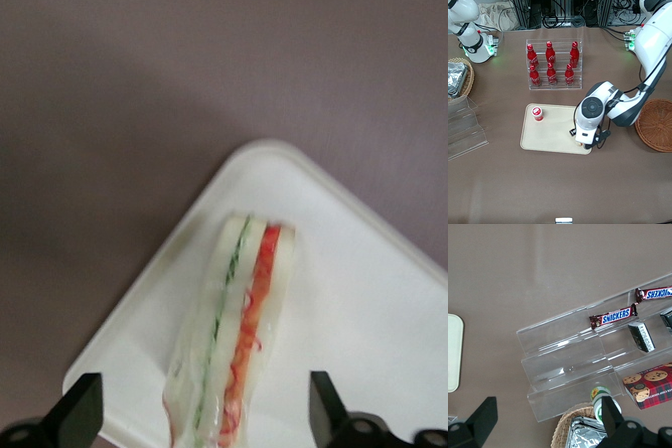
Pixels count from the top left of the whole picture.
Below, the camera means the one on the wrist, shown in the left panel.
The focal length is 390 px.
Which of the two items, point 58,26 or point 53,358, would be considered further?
point 53,358

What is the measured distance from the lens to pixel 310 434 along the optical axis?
0.302m

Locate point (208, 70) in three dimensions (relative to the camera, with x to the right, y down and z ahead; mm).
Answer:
(-9, -99, 253)

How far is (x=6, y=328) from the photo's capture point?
0.310 meters

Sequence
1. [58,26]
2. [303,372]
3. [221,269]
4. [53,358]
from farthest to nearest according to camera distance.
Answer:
[53,358] > [303,372] > [58,26] > [221,269]

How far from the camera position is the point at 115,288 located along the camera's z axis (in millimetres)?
293

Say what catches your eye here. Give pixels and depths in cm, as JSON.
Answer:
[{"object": "tray", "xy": [419, 352], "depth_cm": 27.7}, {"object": "sandwich", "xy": [232, 331], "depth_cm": 21.0}]

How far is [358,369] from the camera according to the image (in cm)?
28.6

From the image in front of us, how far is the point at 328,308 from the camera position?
0.910ft

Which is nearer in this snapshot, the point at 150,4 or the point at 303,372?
the point at 150,4

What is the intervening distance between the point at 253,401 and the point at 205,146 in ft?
0.643

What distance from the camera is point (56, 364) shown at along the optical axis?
1.026 feet

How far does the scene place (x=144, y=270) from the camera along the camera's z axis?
0.943 ft

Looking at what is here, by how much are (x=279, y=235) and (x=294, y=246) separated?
0.090 feet

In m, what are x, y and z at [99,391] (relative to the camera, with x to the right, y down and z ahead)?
(-0.045, 0.061, 0.146)

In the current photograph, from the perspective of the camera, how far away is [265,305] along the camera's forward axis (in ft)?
0.746

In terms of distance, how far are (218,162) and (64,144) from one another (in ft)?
0.342

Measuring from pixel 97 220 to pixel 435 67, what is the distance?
0.247m
